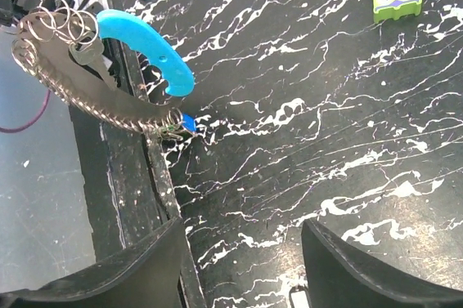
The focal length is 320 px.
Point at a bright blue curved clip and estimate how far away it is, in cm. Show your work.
Position in the image: (148, 51)
Endpoints: (102, 11), (193, 89)
Size in the image = sqrt((193 - 102)^2 + (89 - 11)^2) = 120 px
Real size: about 11.1 cm
Distance from the camera = focal length * real size / size in the image = 320 * 11.1 / 120 = 29.6 cm
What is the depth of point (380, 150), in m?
0.340
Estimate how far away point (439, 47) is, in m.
0.339
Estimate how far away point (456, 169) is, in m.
0.309
